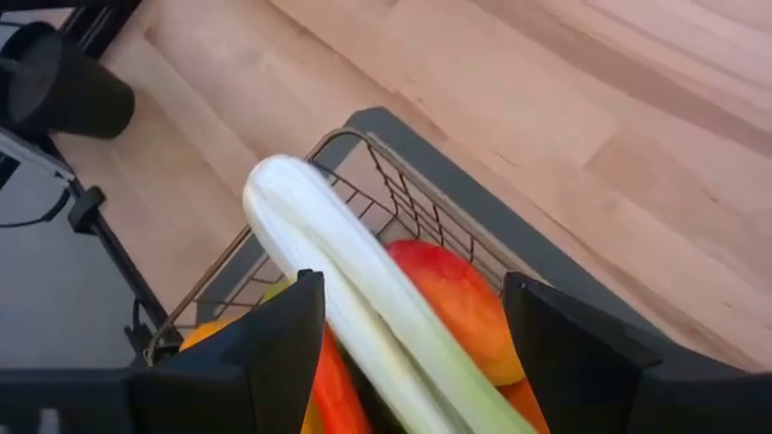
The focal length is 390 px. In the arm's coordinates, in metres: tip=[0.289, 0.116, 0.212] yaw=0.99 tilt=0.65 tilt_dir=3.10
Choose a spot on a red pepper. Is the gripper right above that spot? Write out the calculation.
Red pepper: pixel (335, 405)
Going straight down, the gripper lands at: (485, 290)
Gap right in the picture: about -0.071 m
Gap up in the picture: about -0.060 m
Picture right, in the arm's axes = (cos(yaw), sin(yaw)) = (cos(0.99), sin(0.99)) = (0.549, 0.836)
Picture up, in the arm's axes = (-sin(yaw), cos(yaw)) = (-0.836, 0.549)
Move = gap right * picture right + gap up * picture up = -0.071 * (0.549, 0.836) + (-0.060) * (-0.836, 0.549) = (0.011, -0.092) m
Target = tip + move = (0.289, 0.116) + (0.011, -0.092) = (0.300, 0.024) m
Length of the move = sqrt(0.011^2 + (-0.092)^2) = 0.093 m
Lined up (within 0.02 m)? 0.093 >= 0.02, so no
